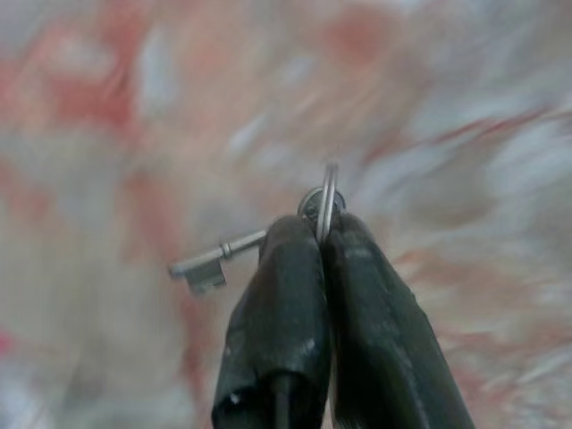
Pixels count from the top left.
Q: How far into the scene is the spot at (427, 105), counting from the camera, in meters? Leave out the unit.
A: 0.200
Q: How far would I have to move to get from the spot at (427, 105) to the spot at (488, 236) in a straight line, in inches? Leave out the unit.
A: 4.9
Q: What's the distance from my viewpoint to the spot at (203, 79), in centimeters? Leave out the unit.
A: 18.0
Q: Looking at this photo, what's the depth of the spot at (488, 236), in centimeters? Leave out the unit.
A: 26.6
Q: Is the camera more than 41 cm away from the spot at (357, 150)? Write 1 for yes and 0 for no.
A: 0
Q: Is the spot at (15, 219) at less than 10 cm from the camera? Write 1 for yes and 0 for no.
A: 0
